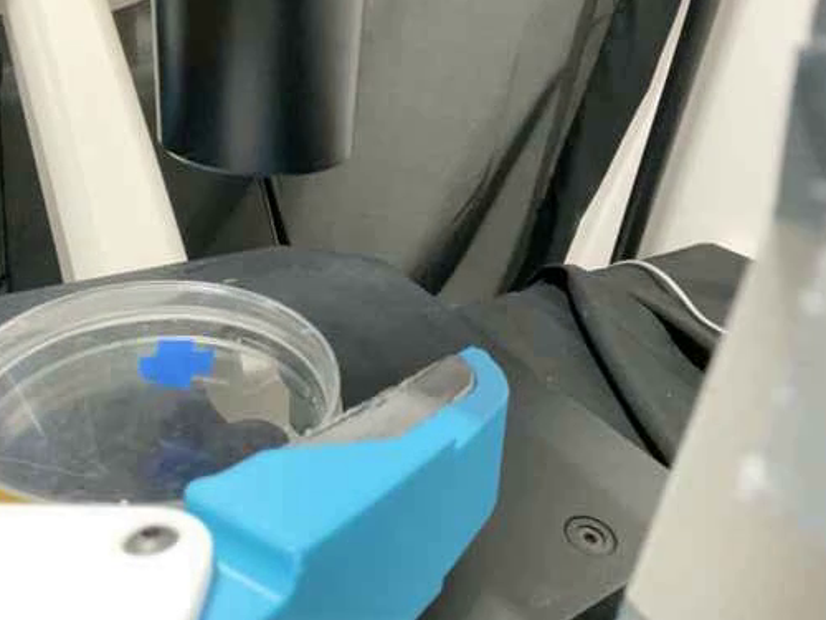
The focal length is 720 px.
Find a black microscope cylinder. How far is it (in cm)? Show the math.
Position in the image: (258, 30)
Endpoints: (155, 26), (360, 29)
Apparent size = √((360 − 155)² + (29 − 26)²) = 205 px
Physical size ≈ 4.3 cm
Depth = focal length × physical size / apparent size = 720 × 4.3 / 205 = 15.1 cm
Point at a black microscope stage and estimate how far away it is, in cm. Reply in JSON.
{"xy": [549, 450], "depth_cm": 20.3}
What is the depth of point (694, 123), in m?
0.779
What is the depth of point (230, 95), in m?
0.149
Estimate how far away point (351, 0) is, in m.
0.151
